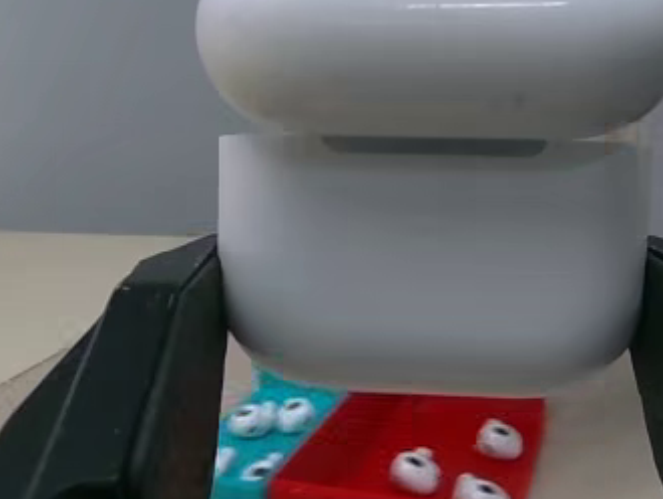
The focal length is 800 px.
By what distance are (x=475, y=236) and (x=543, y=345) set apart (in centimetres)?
1.4

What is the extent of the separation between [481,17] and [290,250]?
0.033 m

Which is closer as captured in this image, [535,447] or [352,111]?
[352,111]

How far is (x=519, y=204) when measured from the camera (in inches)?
3.36

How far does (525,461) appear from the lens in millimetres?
316

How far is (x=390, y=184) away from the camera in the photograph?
8.7 centimetres

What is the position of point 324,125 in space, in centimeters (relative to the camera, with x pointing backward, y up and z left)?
(-8.1, 1.3, 0.1)

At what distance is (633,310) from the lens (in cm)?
8.8

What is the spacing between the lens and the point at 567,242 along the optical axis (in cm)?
8.4

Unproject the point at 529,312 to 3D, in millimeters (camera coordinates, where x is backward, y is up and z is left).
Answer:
(-86, -7, -21)

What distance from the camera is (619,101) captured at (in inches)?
3.00

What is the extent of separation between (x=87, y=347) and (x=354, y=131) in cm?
3.4

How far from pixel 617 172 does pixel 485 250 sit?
0.016 metres

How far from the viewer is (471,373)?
8.9 cm

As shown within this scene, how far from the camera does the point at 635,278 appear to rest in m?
0.088

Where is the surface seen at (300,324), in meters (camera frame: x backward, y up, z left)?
(-0.091, -0.009, 0.004)

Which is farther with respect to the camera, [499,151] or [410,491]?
[410,491]

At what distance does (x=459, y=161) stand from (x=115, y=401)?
0.143ft

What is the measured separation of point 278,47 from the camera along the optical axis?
74mm
